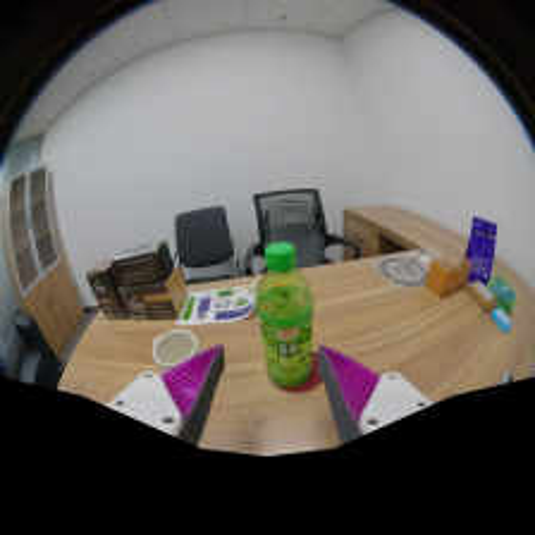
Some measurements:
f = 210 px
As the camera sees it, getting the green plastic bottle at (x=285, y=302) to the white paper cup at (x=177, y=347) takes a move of 15.7 centimetres left, 9.2 centimetres down and 8.9 centimetres forward.
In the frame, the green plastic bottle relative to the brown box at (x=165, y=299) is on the right.
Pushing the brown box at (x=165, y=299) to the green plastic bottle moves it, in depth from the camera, closer
